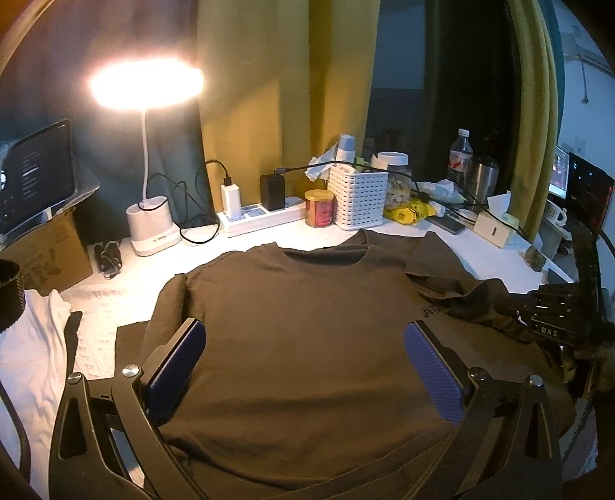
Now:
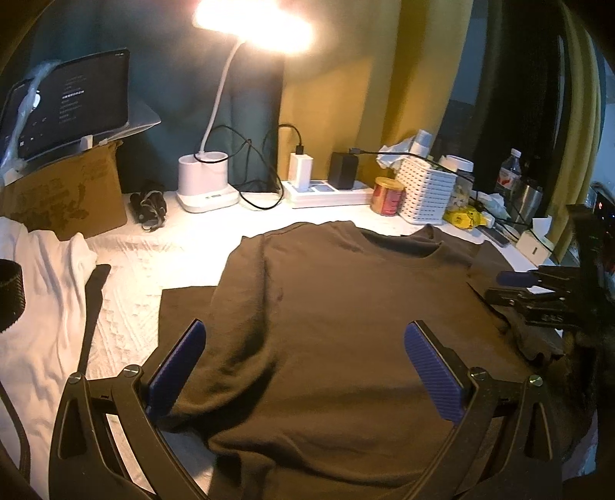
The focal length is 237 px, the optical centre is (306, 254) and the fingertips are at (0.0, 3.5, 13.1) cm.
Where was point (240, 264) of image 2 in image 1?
[163, 302]
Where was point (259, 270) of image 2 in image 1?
[176, 306]
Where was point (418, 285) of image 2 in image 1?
[346, 294]
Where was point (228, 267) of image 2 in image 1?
[157, 305]
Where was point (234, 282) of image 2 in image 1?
[159, 317]
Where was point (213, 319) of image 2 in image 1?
[144, 347]
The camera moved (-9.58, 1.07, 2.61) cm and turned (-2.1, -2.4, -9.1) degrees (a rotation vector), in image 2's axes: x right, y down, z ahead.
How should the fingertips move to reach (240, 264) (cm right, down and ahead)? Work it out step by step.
In image 1: (163, 302)
Lens distortion: too large to triangulate
Depth by eye: about 21.0 cm
Right of the camera: about -6.0 cm
Down from the camera: about 0.9 cm
From the fingertips = (right, down, depth) - fingertips = (-6.0, 0.9, 21.0) - (0.0, 3.5, 13.1) = (-6.0, -2.6, 7.9) cm
If I closed now, would that point be between the fingertips? no
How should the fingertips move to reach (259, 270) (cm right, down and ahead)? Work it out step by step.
In image 1: (176, 306)
Lens distortion: too large to triangulate
Depth by eye: about 21.1 cm
Right of the camera = (x - centre x) * depth / focal length = (259 - 306) * 21.1 / 237 = -4.2 cm
Down from the camera = (y - centre y) * depth / focal length = (270 - 254) * 21.1 / 237 = 1.4 cm
From the fingertips = (right, down, depth) - fingertips = (-4.2, 1.4, 21.1) - (0.0, 3.5, 13.1) = (-4.2, -2.1, 8.0) cm
If I closed now, would that point be between the fingertips? no
